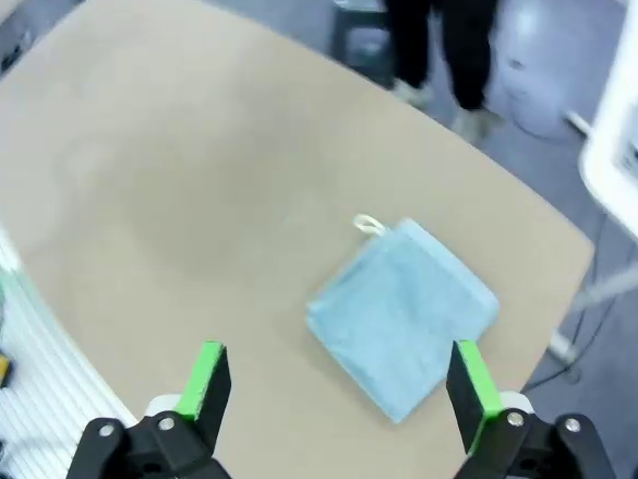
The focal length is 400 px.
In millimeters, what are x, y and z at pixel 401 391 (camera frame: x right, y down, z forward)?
(94, 172, 421)

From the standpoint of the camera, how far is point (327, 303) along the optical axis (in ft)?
1.44

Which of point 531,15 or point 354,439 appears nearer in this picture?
point 354,439

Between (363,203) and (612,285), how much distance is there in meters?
0.72

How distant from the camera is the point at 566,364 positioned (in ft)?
4.08

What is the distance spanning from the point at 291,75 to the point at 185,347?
0.44 meters

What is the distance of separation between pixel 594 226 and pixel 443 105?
0.85 metres

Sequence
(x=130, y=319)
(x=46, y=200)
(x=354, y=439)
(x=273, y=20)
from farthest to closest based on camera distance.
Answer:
1. (x=273, y=20)
2. (x=46, y=200)
3. (x=130, y=319)
4. (x=354, y=439)

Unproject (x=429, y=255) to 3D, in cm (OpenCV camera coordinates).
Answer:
(13.3, 2.0, 46.5)

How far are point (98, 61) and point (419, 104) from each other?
4.102ft

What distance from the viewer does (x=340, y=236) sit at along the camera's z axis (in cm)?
51.3

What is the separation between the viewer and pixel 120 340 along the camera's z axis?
0.48 meters

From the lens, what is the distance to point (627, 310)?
4.225 ft

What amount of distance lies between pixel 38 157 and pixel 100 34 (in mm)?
314

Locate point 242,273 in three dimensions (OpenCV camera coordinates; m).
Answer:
(-0.099, 0.043, 0.503)

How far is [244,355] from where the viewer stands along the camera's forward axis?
46.9 cm

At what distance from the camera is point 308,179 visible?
1.775ft

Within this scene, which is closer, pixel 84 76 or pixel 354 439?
pixel 354 439

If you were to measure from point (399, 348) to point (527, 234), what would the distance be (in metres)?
0.25

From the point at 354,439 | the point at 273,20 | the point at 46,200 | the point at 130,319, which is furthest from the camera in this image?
the point at 273,20

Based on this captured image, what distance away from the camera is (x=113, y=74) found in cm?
63.8

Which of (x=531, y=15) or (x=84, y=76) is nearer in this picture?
(x=84, y=76)

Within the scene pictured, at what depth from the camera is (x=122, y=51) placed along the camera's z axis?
2.161 ft
